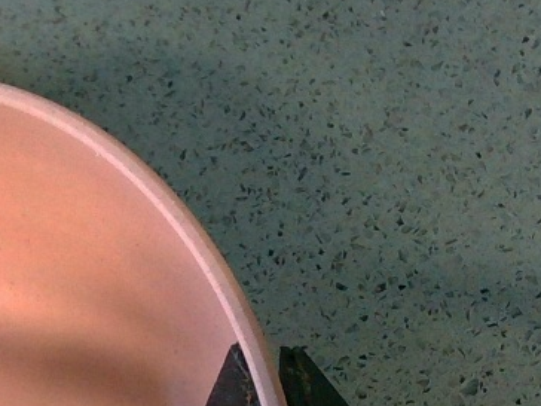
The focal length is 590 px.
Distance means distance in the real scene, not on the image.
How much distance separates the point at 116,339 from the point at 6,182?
4.1cm

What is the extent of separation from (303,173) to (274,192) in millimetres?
11

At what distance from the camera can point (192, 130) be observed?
0.186 meters

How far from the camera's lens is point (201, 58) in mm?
193

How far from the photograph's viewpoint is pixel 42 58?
0.199 meters

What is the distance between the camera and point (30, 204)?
0.371 ft

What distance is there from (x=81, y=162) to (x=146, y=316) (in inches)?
1.67

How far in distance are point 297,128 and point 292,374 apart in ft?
0.352

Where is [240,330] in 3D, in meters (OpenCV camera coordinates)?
(-0.004, 0.017, 0.080)

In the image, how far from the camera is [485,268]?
0.167m

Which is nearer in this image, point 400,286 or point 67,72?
point 400,286

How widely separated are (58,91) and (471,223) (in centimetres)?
13.6

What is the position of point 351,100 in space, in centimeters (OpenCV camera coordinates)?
(2.4, -3.1, 18.5)

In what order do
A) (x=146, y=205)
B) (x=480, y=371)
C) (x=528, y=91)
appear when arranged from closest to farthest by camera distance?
(x=146, y=205)
(x=480, y=371)
(x=528, y=91)

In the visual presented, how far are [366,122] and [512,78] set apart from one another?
1.71 inches

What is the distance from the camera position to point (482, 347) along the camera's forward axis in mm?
161

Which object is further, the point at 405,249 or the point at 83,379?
the point at 405,249

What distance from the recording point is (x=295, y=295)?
0.168m

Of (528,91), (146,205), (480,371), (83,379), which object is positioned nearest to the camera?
(146,205)

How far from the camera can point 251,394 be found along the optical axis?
0.081 metres

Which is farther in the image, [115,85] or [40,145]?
[115,85]

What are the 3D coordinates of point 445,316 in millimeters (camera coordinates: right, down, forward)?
(46, 30, 164)

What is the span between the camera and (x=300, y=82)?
0.617 feet
